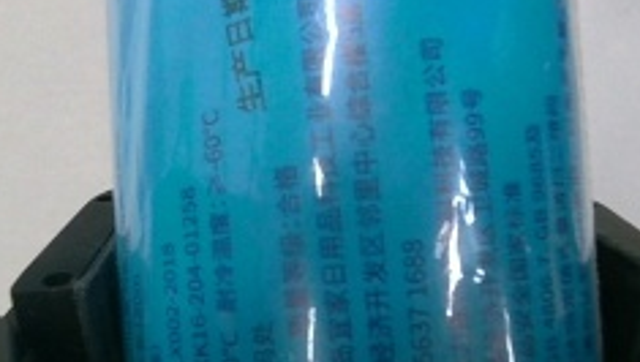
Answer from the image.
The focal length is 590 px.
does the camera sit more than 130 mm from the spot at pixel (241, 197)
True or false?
false
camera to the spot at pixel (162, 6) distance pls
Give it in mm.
The camera is 70 mm from the spot at pixel (162, 6).
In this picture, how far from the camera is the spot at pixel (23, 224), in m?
0.130 m.
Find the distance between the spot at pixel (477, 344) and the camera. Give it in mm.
Roughly 63 mm.
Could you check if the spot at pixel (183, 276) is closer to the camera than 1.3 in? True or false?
false
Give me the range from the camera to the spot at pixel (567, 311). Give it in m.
The depth is 0.070 m.
